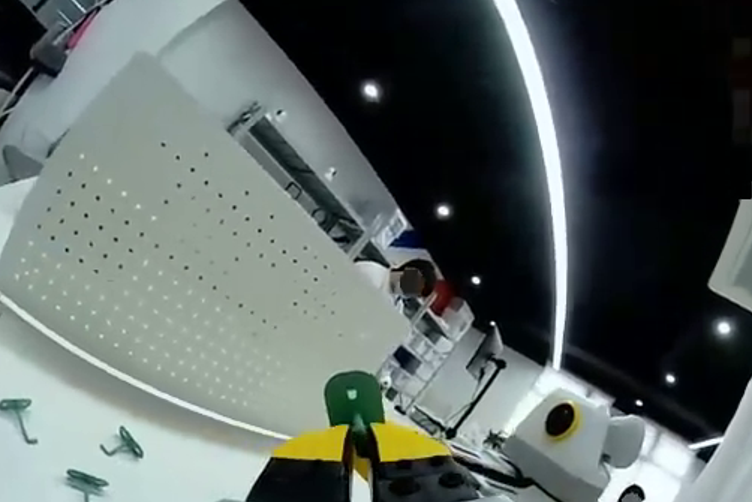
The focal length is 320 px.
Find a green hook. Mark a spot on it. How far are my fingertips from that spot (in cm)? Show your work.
Where the fingertips would meet: pixel (348, 399), depth ≈ 12.4 cm
Green hook: pixel (352, 397), depth ≈ 12.4 cm
Forward = object depth - fingertip depth = 12.4 - 12.4 = 0.0 cm
Right of the fingertips ≈ 0.2 cm
Down from the fingertips ≈ -0.1 cm
Straight-line distance = sqrt(forward^2 + right^2 + down^2) = sqrt(0.0^2 + 0.2^2 + (-0.1)^2) = 0.2 cm
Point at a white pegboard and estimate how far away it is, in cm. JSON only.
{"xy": [182, 270], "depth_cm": 37.6}
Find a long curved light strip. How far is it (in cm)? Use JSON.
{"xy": [537, 105], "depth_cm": 134.7}
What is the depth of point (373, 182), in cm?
362.5
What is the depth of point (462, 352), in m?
5.468
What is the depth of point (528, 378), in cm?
513.7
